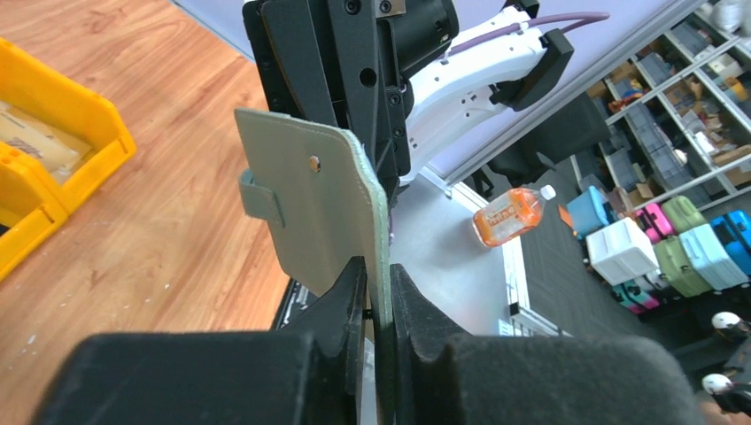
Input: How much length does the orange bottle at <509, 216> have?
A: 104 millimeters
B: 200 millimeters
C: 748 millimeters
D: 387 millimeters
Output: B
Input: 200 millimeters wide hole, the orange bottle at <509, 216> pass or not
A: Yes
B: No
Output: A
